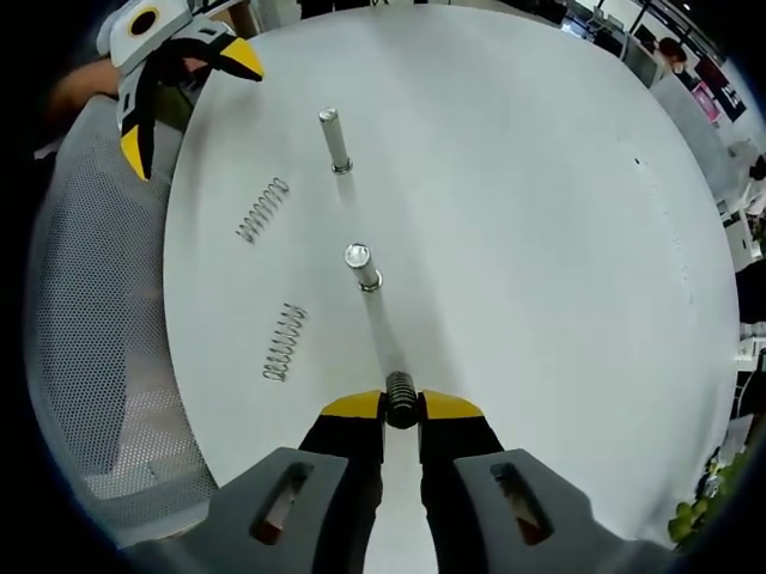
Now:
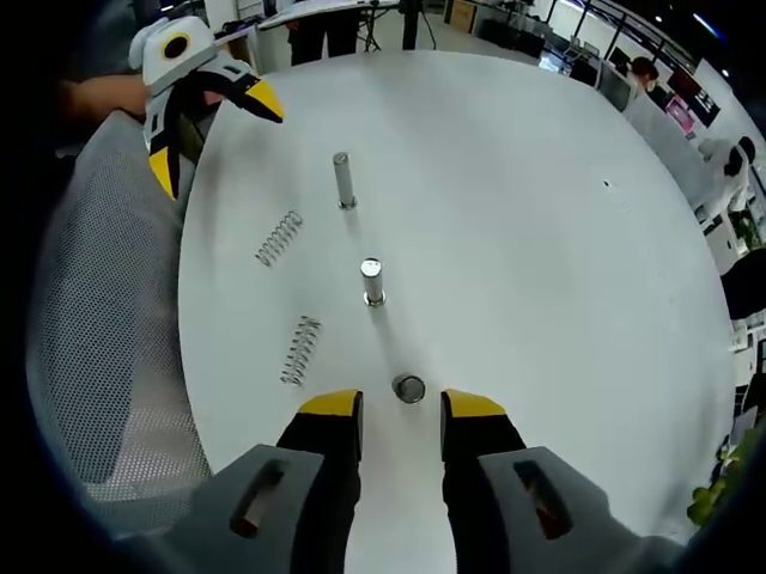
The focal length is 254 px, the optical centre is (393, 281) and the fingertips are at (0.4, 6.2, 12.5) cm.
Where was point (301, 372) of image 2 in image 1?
[286, 366]
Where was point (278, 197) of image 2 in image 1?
[265, 163]
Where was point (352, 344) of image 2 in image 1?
[342, 336]
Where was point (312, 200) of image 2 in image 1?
[302, 164]
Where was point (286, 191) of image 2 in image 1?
[275, 156]
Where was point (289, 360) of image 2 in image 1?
[271, 353]
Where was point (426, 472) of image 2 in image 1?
[410, 473]
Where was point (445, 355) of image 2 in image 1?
[445, 345]
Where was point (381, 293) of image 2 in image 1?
[376, 276]
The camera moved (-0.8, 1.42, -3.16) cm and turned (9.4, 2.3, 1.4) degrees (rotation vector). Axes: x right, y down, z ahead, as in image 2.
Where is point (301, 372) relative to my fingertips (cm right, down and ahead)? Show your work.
Same point in image 1: (286, 366)
Lens distortion: small
Without the rotation = (286, 366) rotated by (-9.4, -2.3, -1.4) degrees = (268, 421)
Parallax in y = 421 - 372 = 49 px
Pixels from centre = 421 - 281 = 140 px
Depth = (focal length * move down - pixels from centre * move ahead) / parallax = (254 * 1.42 - 140 * (-3.16)) / 49 = (360.68 - (-442.4)) / 49 = 803.08 / 49 = 16.4 cm
Right of the camera: about -6.6 cm
Down from the camera: about 6.5 cm
Offset = (right, down, depth) - fingertips = (-6.6, 6.5, 16.4) - (0.4, 6.2, 12.5) = (-7.0, 0.3, 3.9) cm
Between the fingers? no
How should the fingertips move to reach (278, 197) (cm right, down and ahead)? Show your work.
Same point in image 1: (265, 163)
Lens distortion: too large to triangulate
Depth: about 23.0 cm
Right of the camera: about -11.7 cm
Down from the camera: about -8.5 cm
Offset = (right, down, depth) - fingertips = (-11.7, -8.5, 23.0) - (0.4, 6.2, 12.5) = (-12.1, -14.7, 10.5) cm
Between the fingers? no
